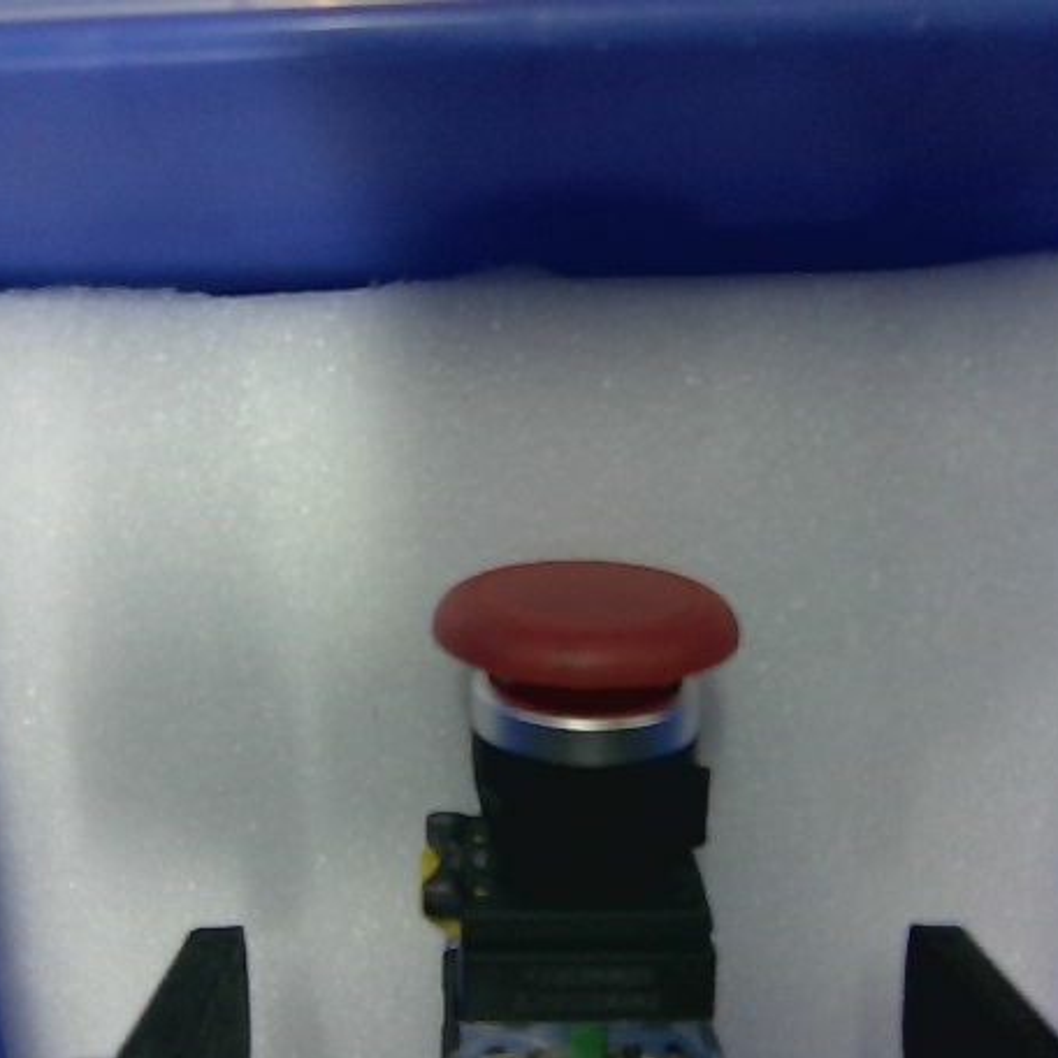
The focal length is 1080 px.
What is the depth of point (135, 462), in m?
0.153
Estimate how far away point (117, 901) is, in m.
0.165
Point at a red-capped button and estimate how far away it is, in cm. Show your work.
Position in the image: (602, 632)
Edge pixels: (437, 638), (738, 638)
Apparent size = 738 - 437 = 301 px
Real size ~ 3.7 cm
Distance = focal length * real size / apparent size = 1080 * 3.7 / 301 = 13.3 cm
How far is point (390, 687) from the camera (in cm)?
16.1
